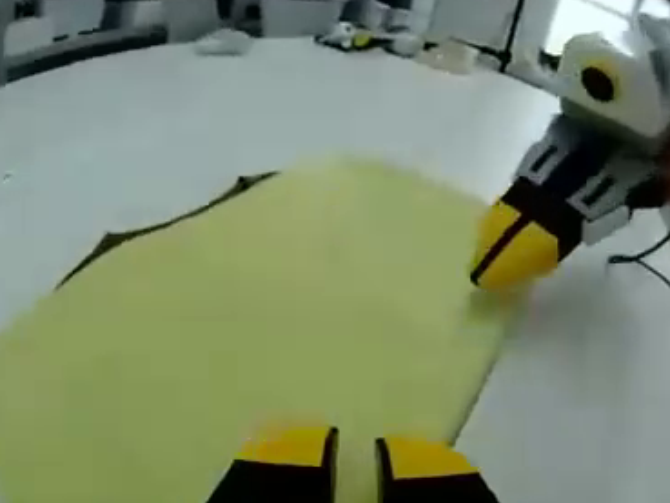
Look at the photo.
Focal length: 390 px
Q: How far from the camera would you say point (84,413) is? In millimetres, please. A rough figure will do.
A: 129 mm
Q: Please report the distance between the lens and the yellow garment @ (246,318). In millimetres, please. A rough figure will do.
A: 191 mm
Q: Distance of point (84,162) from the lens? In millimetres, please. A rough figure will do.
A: 303 mm
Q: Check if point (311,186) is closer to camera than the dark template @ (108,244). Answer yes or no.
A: no
